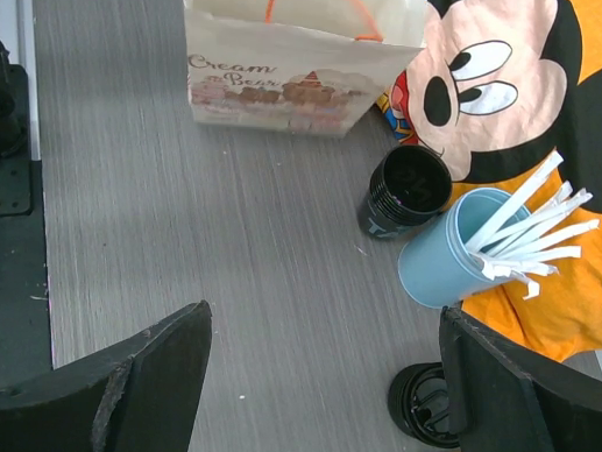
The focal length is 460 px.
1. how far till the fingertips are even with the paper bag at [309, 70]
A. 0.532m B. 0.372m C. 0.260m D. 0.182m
B
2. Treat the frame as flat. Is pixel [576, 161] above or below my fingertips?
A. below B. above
B
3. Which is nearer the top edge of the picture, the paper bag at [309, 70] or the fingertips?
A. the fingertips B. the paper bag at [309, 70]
B
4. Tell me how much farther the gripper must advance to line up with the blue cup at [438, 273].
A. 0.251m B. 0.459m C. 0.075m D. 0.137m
A
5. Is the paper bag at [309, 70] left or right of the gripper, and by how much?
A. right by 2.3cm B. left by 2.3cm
B
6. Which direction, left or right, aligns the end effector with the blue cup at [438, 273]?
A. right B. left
A
